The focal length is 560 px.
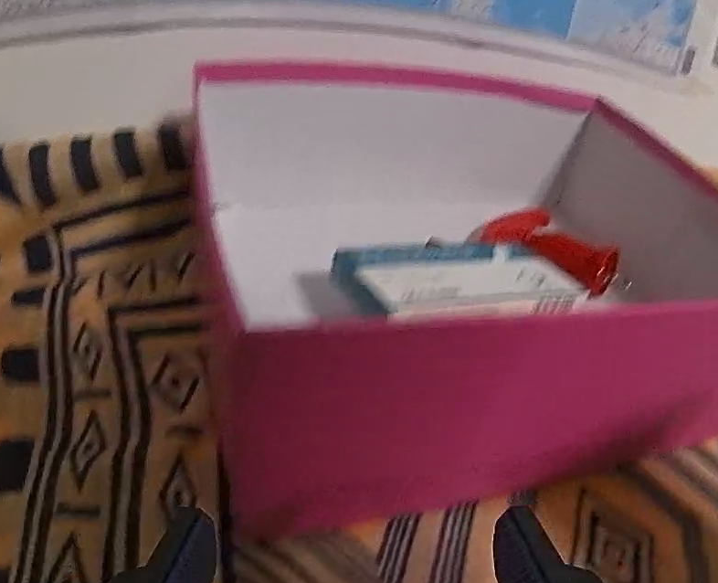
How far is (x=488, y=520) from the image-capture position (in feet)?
0.699

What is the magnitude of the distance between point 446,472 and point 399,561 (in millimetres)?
39

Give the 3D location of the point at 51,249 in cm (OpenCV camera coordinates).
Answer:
(-20.9, -3.5, 34.5)

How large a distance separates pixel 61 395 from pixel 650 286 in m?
0.363

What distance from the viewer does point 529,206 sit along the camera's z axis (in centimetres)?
43.7

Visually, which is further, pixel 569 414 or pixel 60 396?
pixel 60 396

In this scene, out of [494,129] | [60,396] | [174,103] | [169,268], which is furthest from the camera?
[494,129]

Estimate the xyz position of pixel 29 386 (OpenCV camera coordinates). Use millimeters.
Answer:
(-161, 42, 239)

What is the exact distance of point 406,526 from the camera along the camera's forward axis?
0.677 ft

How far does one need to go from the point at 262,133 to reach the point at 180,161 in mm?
56

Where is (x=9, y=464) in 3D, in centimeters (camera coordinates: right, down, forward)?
(-15.1, 6.9, 19.9)

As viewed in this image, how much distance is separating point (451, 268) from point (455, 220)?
128 millimetres

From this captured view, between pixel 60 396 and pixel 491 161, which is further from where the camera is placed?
pixel 491 161

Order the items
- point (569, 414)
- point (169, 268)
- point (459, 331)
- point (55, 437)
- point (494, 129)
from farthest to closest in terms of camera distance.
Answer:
point (494, 129), point (169, 268), point (55, 437), point (569, 414), point (459, 331)

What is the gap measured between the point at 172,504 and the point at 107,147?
0.239 m

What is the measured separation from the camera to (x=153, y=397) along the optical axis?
0.804 ft

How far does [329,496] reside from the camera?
0.185m

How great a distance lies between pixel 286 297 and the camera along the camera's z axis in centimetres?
30.7

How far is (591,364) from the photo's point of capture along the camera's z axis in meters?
0.175

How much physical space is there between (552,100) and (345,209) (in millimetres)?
172

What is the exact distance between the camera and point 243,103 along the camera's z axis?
1.071 ft

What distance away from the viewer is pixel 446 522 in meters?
0.210

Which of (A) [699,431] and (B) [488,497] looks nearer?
(B) [488,497]
